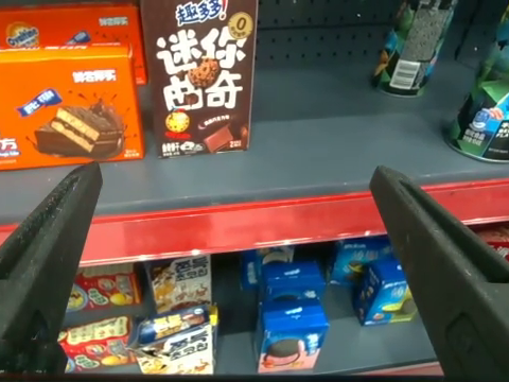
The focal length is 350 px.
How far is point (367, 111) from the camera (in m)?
0.427
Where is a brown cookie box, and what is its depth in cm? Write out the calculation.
Location: (200, 77)
Opposite edges: (150, 79), (251, 79)
Apparent size = 251 - 150 = 101 px
True size ≈ 8.8 cm
Distance from the camera = focal length · true size / apparent size = 350 · 8.8 / 101 = 30.5 cm
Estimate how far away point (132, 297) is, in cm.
64.4
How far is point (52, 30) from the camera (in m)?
0.414
